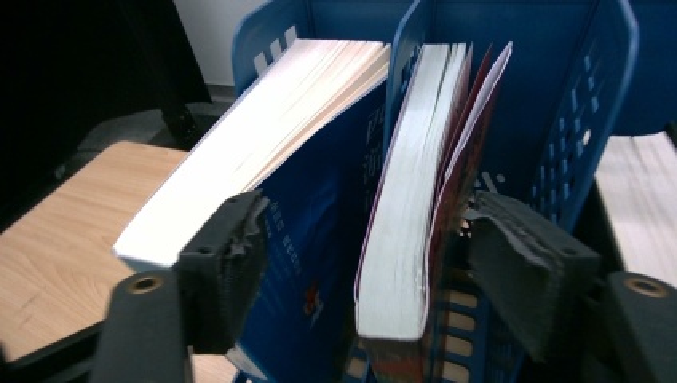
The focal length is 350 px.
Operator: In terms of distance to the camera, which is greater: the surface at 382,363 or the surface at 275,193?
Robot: The surface at 275,193.
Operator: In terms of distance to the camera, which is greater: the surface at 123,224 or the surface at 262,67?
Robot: The surface at 123,224.
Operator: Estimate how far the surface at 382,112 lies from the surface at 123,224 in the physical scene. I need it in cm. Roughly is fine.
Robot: Just about 43 cm.
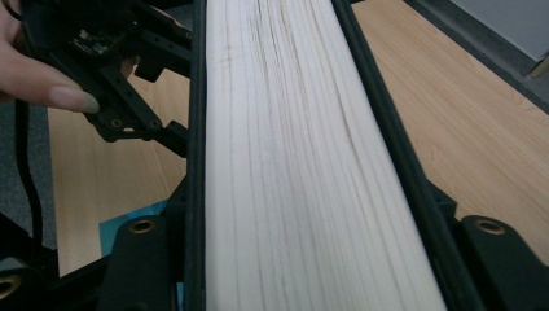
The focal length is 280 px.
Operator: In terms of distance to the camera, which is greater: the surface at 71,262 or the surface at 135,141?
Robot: The surface at 135,141.
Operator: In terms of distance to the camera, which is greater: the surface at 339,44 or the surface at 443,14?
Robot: The surface at 443,14.
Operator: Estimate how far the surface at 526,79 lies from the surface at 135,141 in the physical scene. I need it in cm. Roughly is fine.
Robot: Just about 161 cm.
